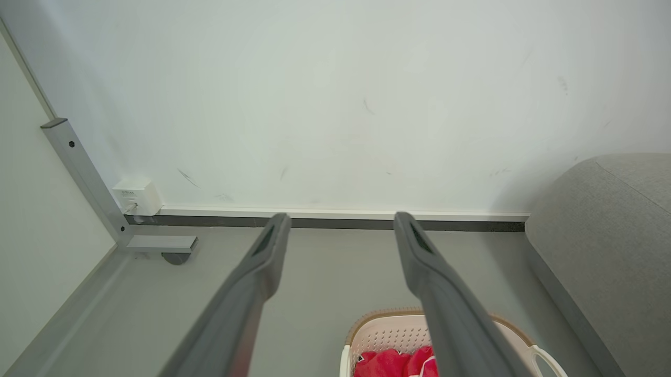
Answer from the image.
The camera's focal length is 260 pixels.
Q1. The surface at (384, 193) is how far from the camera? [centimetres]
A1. 71.5 cm

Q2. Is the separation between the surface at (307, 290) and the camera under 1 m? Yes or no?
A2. Yes

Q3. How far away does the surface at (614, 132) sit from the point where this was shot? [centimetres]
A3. 59.4 cm

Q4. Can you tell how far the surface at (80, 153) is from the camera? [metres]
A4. 0.487 m

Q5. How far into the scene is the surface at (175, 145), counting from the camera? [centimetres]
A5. 63.0 cm

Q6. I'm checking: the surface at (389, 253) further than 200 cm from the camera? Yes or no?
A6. No

